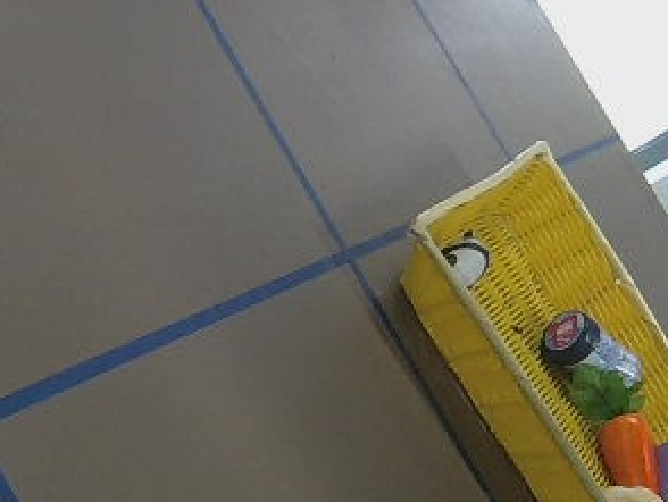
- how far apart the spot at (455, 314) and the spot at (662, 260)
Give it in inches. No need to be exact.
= 25
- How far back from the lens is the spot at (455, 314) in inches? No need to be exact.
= 32
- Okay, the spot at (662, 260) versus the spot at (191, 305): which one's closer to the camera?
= spot at (191, 305)
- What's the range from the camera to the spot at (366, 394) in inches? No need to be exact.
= 29
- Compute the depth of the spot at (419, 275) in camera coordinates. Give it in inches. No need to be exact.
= 32
